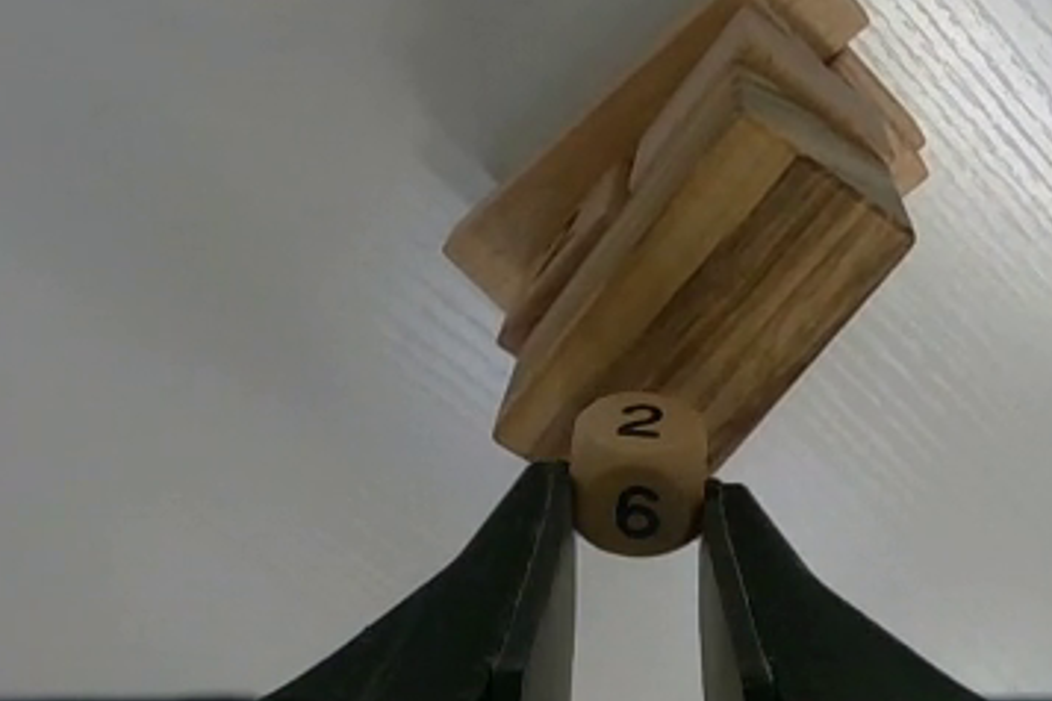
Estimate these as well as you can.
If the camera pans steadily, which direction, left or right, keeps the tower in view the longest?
right

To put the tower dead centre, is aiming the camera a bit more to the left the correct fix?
no

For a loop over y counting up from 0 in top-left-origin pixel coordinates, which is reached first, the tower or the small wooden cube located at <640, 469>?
the tower

